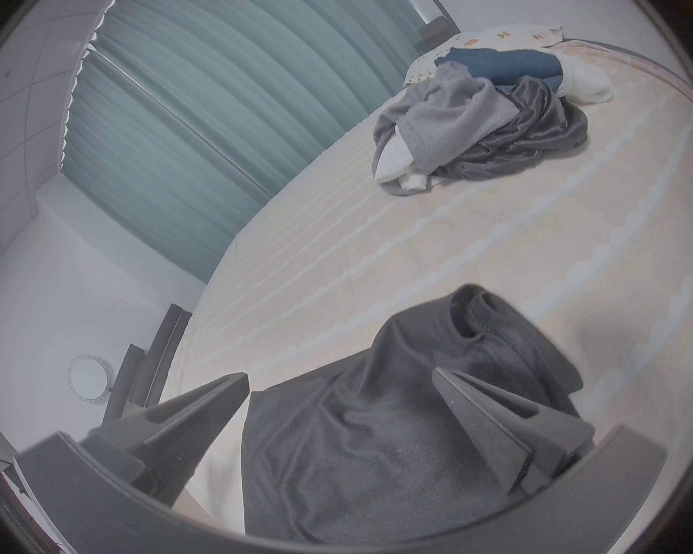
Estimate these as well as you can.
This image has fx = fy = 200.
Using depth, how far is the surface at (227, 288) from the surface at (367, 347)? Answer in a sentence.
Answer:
I'd say 27.6 in.
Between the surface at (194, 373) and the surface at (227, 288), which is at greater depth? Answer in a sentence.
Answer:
The surface at (227, 288) is further away.
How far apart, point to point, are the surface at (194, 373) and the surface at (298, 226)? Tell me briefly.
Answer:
Estimated: 21.4 in.
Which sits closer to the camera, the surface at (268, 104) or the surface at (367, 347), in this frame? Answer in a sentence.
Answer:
The surface at (367, 347) is closest.
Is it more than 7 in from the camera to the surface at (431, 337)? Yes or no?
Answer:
no
